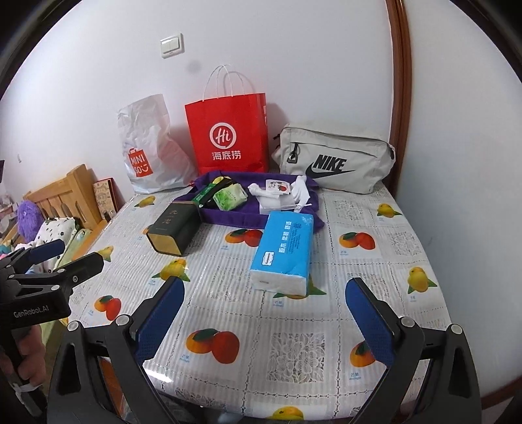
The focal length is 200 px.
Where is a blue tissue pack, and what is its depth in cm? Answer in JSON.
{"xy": [280, 267], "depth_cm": 29.8}
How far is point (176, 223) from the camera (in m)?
0.391
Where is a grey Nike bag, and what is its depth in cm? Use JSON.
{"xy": [341, 156], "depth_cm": 52.2}
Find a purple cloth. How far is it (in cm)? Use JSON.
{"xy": [245, 215], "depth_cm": 44.5}
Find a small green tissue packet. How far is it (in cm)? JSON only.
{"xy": [229, 198], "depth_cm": 49.8}
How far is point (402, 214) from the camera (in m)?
0.462
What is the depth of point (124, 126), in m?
0.450
